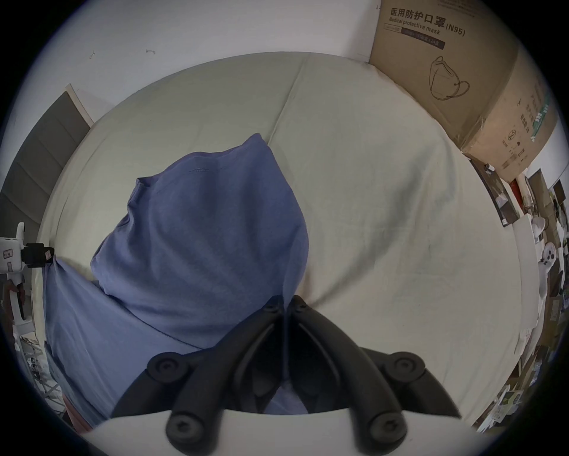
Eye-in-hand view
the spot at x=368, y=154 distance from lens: 15.9 centimetres
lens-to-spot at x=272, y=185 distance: 13.9 centimetres
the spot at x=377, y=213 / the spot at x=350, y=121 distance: 14.0 centimetres
